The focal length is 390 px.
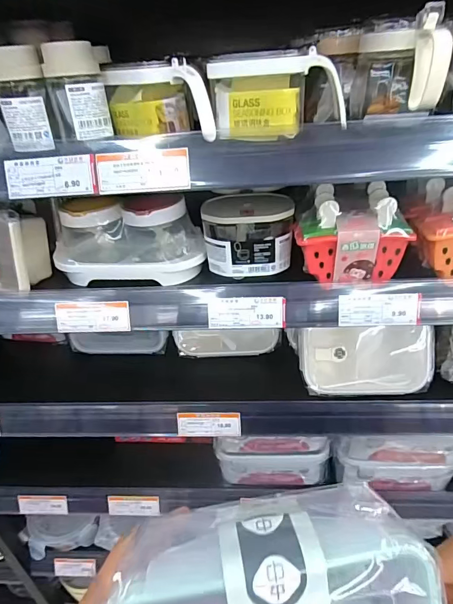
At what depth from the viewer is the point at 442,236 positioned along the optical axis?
1.455 ft

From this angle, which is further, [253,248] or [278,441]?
[278,441]

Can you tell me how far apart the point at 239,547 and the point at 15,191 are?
1.299ft

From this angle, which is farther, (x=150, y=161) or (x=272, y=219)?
(x=272, y=219)

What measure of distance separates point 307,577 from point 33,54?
1.615ft

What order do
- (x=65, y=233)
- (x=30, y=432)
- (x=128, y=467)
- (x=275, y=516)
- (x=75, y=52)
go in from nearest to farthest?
(x=275, y=516)
(x=75, y=52)
(x=65, y=233)
(x=30, y=432)
(x=128, y=467)

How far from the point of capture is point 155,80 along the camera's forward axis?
38.7 centimetres

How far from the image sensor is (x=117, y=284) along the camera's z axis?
553 mm

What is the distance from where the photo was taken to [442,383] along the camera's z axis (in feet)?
1.917

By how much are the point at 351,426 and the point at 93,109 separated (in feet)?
1.746

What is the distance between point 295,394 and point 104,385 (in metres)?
0.349

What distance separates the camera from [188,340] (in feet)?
2.259

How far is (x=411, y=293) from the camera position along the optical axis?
1.521ft

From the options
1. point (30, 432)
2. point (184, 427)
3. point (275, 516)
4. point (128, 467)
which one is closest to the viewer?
point (275, 516)

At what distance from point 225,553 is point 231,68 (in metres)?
0.393

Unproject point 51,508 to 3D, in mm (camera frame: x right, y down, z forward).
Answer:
(-332, 390, 744)

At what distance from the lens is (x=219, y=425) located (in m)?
0.596

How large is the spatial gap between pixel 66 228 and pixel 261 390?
428 mm

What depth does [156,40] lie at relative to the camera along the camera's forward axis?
0.686 meters

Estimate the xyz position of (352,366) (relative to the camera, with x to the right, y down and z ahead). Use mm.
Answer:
(193, 99, 603)

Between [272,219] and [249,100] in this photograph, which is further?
[272,219]

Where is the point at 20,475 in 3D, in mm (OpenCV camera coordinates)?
(-407, 344, 778)

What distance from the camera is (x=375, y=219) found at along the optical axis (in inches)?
17.75
